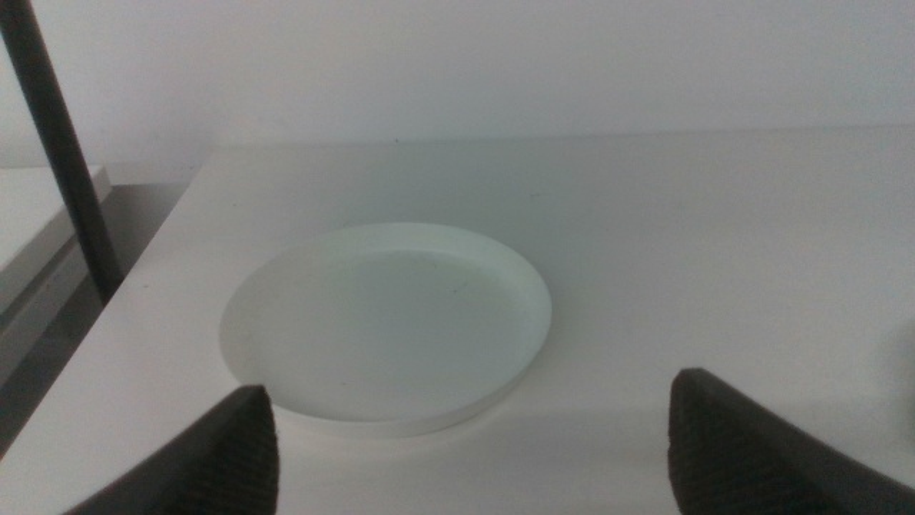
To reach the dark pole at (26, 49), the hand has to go left.
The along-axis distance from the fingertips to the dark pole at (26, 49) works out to 30.8 cm.
